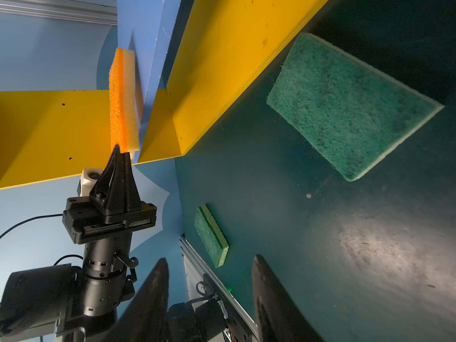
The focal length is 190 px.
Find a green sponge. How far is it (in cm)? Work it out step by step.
Position in the image: (352, 109)
Endpoints: (277, 78), (398, 144)
Size in pixels = √((398 − 277)² + (144 − 78)²) = 138 px
Physical size ≈ 11.4 cm
Distance = focal length × physical size / size in pixels = 190 × 11.4 / 138 = 15.7 cm
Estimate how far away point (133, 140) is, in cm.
24.0
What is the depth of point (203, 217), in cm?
44.8
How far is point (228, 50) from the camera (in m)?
0.29
